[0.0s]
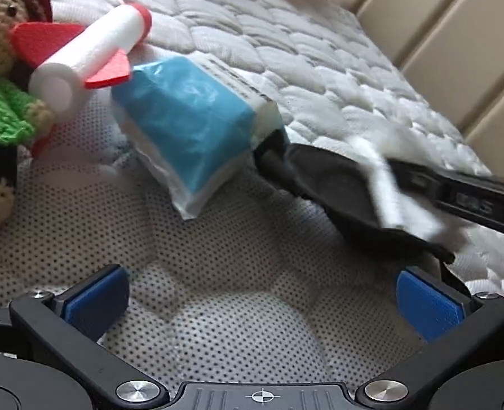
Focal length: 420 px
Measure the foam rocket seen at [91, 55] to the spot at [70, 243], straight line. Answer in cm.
Just about 8.6 centimetres.
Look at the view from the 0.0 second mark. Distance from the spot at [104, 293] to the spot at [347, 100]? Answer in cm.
Close to 35.5 centimetres.
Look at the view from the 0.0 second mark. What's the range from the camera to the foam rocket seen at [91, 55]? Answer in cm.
It's roughly 17.5 centimetres from the lens.
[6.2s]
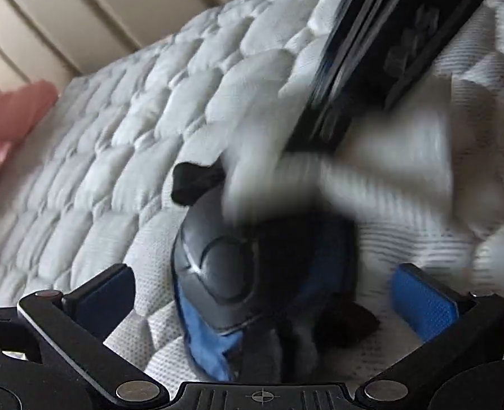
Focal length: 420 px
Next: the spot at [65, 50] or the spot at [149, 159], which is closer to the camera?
I'd say the spot at [149, 159].
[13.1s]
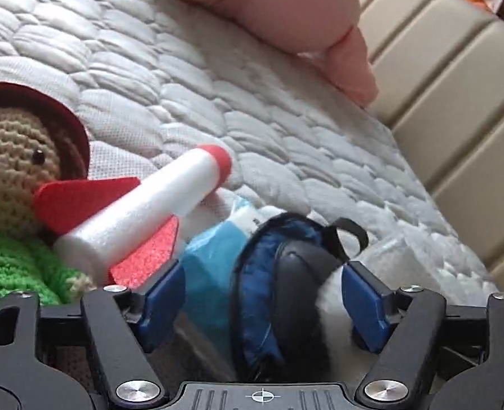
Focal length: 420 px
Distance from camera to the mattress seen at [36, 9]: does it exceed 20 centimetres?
yep
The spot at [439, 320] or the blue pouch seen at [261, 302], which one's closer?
It's the spot at [439, 320].
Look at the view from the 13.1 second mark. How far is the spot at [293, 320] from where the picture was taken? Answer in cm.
The camera is 16.3 centimetres from the spot at [293, 320].
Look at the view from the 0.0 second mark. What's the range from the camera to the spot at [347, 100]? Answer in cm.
The spot at [347, 100] sits about 41.6 centimetres away.
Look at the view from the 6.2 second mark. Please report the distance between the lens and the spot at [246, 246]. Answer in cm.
It's about 15.7 centimetres away.
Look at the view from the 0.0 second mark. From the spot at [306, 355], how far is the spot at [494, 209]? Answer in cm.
Estimated: 11.0 centimetres.
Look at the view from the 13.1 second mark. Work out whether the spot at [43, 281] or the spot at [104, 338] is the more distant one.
I'd go with the spot at [43, 281].
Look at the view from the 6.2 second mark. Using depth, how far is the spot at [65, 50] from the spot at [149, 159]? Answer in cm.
Straight line: 47.2 centimetres.
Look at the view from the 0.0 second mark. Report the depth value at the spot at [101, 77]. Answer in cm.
16.7 centimetres, roughly.
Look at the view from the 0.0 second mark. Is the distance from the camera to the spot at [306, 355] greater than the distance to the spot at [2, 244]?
yep
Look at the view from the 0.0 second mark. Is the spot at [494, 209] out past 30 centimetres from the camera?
nope
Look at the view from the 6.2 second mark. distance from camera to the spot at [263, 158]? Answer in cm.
Close to 15.8 centimetres.
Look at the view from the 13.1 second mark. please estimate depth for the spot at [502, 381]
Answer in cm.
I'd say 5.7 centimetres.
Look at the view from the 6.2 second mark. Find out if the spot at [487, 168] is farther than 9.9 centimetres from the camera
yep
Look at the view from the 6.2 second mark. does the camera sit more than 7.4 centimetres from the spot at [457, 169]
yep
